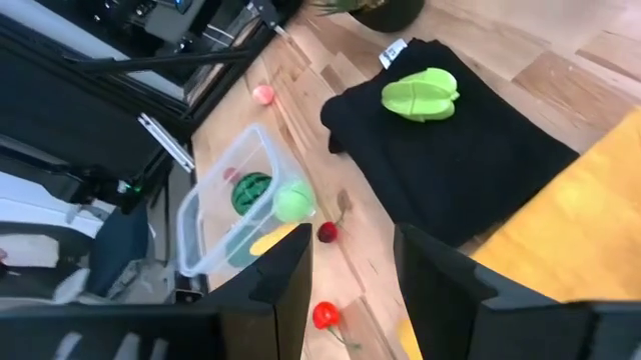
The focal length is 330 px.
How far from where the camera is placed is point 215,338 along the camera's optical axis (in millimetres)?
36

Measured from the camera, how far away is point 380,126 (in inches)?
13.78

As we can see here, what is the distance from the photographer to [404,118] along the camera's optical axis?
335 millimetres

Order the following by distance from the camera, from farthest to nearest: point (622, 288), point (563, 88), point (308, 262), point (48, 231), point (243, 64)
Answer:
point (48, 231), point (243, 64), point (563, 88), point (622, 288), point (308, 262)

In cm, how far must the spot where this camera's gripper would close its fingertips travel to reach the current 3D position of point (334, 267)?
23.9

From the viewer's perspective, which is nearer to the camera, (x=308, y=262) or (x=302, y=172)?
(x=308, y=262)

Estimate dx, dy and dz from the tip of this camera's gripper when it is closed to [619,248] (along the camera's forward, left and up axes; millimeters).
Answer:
(86, -167, -23)

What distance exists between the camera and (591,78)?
249 millimetres

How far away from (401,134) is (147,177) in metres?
0.69

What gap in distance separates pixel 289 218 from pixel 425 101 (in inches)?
7.48

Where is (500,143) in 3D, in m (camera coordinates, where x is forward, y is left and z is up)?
(0.265, -0.142, 0.030)

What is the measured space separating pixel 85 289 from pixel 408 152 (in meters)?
1.76

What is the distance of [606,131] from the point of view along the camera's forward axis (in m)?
0.23

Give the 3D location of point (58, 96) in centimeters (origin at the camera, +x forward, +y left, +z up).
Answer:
(59.3, 49.5, 15.5)

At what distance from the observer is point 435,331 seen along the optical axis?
75 mm

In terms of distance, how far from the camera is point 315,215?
0.38 m

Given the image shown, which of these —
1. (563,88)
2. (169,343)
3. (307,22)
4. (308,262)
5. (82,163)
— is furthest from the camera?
(82,163)

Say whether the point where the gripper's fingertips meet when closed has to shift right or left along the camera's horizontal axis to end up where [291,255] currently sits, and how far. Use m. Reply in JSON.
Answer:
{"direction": "left", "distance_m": 0.019}

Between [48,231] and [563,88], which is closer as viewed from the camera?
[563,88]

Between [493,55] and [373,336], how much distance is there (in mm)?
286

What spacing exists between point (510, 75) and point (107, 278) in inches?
73.10

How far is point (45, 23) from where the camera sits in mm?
2666

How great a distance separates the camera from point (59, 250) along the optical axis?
5.449 ft

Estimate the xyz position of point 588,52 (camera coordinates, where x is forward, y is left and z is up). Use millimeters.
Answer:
(257, -209, 102)

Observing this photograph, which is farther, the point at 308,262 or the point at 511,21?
the point at 511,21

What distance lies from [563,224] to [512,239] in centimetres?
3.3

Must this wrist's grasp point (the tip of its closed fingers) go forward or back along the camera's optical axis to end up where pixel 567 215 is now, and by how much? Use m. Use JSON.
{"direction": "forward", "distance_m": 0.108}
